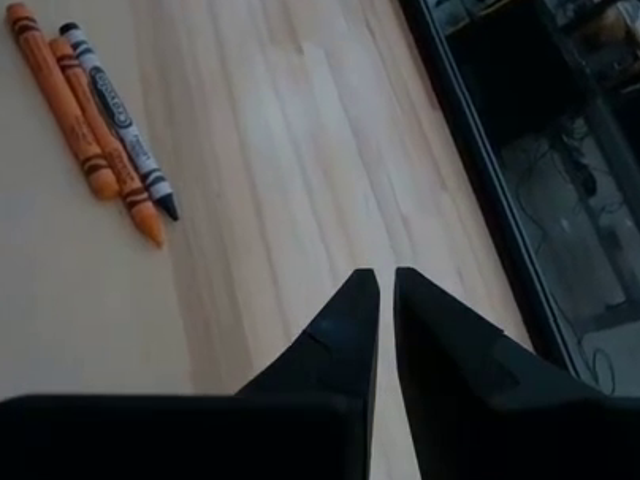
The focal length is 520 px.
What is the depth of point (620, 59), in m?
2.303
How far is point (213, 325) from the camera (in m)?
0.203
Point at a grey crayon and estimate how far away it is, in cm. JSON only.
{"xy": [113, 106], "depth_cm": 20.5}
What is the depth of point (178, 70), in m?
0.248
